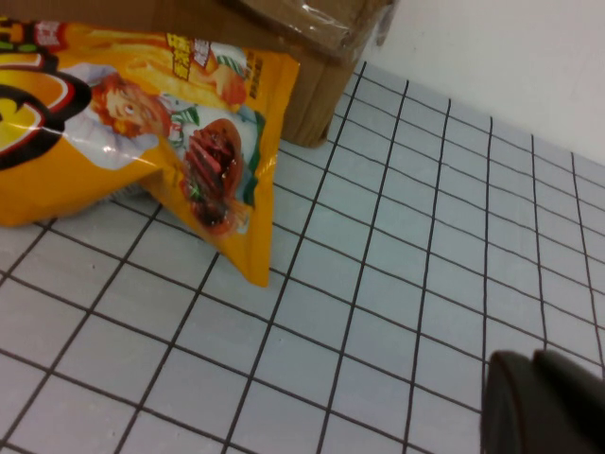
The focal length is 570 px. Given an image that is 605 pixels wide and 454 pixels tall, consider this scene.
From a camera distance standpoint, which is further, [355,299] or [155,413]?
[355,299]

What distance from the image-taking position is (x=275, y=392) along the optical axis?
32.4 centimetres

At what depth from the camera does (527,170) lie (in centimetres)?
55.9

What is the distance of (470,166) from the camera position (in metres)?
0.530

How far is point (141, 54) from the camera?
12.46 inches

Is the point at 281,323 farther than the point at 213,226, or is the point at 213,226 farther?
the point at 281,323

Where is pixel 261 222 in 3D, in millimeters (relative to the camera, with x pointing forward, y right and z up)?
(346, -24, 10)

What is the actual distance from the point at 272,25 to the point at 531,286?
278 mm

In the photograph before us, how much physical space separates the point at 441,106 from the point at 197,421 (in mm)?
412

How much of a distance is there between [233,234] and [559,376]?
0.229m

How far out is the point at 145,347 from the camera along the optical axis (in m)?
0.314

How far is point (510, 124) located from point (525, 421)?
566 millimetres

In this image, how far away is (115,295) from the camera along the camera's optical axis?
32.7 cm

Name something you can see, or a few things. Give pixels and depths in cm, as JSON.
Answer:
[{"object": "worktop", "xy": [398, 284], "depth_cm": 40.7}, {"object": "big snack bag", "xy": [143, 123], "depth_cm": 29.1}]

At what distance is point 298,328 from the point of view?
0.355 m

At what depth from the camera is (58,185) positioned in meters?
0.289

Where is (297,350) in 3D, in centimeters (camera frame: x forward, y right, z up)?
(34.5, -0.2, -6.7)

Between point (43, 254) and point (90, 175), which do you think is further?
point (43, 254)
